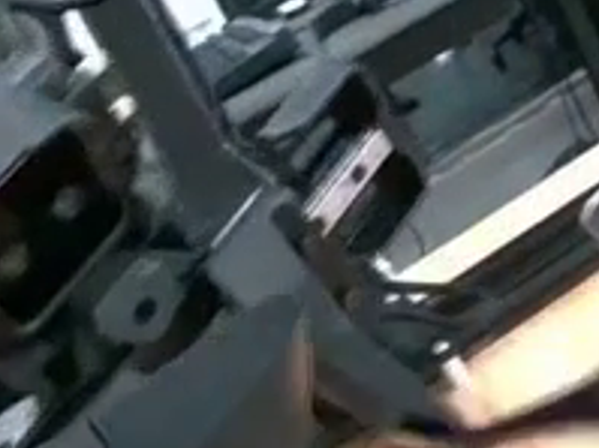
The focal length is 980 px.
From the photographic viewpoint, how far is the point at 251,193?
0.26m

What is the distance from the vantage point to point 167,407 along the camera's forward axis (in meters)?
0.08

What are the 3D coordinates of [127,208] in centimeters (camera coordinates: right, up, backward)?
(-4.3, 0.4, -26.3)

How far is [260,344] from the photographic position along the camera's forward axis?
0.305 feet

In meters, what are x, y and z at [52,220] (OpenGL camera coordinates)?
(-0.058, 0.001, -0.248)

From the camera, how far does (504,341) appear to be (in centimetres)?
59.7

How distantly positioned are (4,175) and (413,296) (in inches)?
17.60

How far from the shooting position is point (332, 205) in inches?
11.31

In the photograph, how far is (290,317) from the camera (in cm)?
10.1

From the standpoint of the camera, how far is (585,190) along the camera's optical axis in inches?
27.41

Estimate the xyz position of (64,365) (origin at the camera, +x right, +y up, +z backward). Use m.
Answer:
(-0.057, -0.035, -0.256)

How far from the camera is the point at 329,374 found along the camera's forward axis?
0.22 metres

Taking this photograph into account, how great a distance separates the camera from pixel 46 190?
0.798 feet
